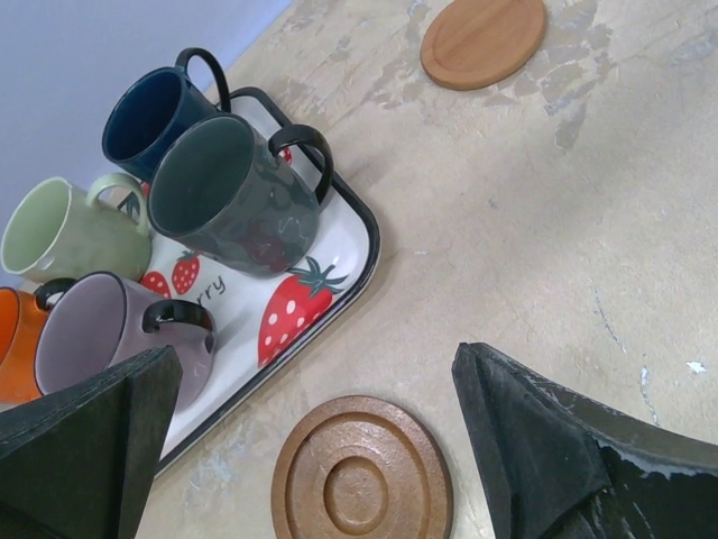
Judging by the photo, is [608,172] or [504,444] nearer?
[504,444]

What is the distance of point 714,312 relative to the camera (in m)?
0.231

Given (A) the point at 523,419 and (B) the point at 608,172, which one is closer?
(A) the point at 523,419

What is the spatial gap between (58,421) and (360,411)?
0.212 metres

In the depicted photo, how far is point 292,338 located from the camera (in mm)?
329

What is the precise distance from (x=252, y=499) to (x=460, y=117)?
0.954 ft

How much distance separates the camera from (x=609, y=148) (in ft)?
0.928

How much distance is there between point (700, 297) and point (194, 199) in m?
0.309

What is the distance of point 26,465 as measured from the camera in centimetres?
7.6

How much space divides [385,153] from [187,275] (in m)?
0.194

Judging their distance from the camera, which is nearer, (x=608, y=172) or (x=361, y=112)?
(x=608, y=172)

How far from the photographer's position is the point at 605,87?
0.299m

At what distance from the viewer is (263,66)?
47.1 cm

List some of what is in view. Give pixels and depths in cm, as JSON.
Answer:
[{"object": "ringed coaster", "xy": [360, 483], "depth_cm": 27.2}]

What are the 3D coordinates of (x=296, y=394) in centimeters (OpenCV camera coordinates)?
(-4.2, 8.3, 31.7)

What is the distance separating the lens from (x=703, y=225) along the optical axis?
0.246 m

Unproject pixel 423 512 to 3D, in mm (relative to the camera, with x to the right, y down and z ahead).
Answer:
(33, 126, 248)

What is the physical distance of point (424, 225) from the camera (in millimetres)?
321
